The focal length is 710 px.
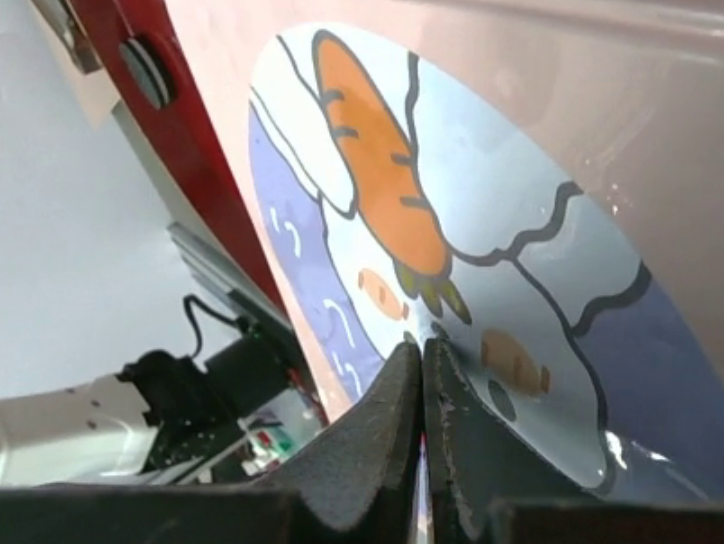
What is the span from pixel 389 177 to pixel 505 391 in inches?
1.79

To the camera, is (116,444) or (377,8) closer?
(377,8)

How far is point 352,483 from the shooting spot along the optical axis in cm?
7.8

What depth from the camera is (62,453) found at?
1.708 ft

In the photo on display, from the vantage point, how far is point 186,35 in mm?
179

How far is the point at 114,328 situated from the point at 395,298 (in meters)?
0.812

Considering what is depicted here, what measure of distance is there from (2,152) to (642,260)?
823mm

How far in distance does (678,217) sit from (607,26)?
2.1 cm

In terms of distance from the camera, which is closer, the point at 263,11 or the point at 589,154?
the point at 589,154

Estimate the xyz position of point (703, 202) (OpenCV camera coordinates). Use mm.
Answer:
(33, -7, 65)

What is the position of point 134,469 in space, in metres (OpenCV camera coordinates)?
(-0.177, 0.155, 0.578)

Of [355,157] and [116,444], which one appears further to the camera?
[116,444]

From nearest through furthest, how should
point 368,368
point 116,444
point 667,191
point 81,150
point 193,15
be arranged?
point 667,191 < point 193,15 < point 368,368 < point 116,444 < point 81,150

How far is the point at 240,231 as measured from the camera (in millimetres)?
465

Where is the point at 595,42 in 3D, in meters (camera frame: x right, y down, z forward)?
(0.023, -0.023, 0.067)

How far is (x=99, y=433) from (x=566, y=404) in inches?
19.13

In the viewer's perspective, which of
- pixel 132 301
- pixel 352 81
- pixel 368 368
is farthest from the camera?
pixel 132 301

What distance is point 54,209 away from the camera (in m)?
0.826

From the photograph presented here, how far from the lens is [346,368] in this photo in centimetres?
21.8

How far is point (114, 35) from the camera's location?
1.430ft

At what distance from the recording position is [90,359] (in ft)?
2.947

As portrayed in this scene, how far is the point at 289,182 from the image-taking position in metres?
0.172
